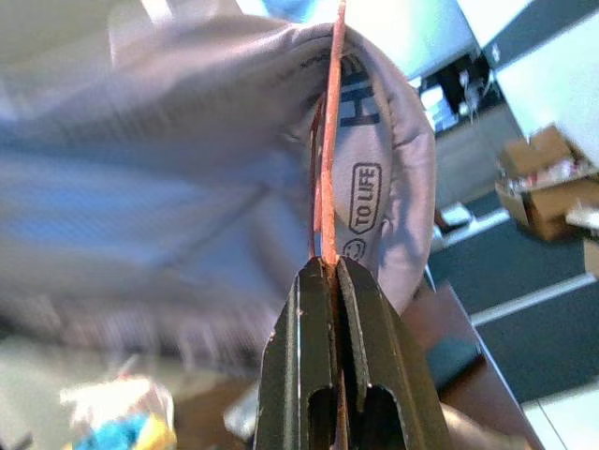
Say the depth of point 417,408. A rough figure will do. Don't use digits.
Sixty-three millimetres

How far into the scene is point 358,199, counting from the camera? A rough figure will do. Don't use digits.
One hundred fifty millimetres

Checking: how far is point 294,307 from my camera right now? A rough figure will do. Don't use digits.
Eighty millimetres

Compute the depth of point 406,358 in camera coordinates. A rough figure will do. Don't use digits.
Seventy-one millimetres

Tell me how far into the scene point 295,301 sits, measured from the camera. A rough figure will do. Don't use digits.
Eighty-one millimetres

